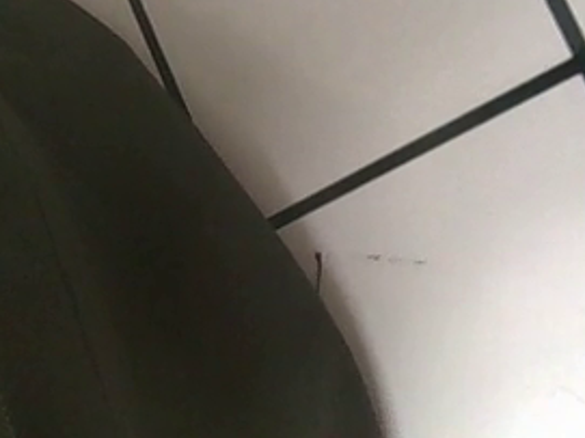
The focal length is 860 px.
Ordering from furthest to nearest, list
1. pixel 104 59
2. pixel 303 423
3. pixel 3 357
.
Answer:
pixel 104 59 → pixel 303 423 → pixel 3 357

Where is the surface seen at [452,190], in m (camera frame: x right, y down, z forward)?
(0.038, -0.007, 0.204)

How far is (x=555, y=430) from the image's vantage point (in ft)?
0.645

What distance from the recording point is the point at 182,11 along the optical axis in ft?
0.775

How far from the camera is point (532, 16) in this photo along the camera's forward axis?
0.193 m

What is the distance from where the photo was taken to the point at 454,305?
8.11 inches

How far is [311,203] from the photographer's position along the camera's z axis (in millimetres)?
222

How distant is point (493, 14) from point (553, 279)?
6.2 cm

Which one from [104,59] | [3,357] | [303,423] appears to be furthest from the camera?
[104,59]

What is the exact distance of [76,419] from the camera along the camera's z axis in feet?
0.451

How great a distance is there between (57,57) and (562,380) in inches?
5.68

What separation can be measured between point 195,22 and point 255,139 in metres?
0.037

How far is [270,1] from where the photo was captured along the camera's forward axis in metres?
0.224

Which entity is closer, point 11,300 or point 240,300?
point 11,300

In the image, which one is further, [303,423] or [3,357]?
[303,423]

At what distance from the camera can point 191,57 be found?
236mm

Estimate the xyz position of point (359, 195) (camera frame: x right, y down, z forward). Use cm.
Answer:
(1.7, -0.6, 21.6)

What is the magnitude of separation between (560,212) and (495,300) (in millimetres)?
26

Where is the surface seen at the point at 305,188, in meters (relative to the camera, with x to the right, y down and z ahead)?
(0.003, -0.008, 0.223)

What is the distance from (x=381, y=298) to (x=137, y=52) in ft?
0.324

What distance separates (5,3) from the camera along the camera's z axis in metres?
0.220

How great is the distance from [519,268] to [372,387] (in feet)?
0.161

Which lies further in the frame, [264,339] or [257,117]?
[257,117]
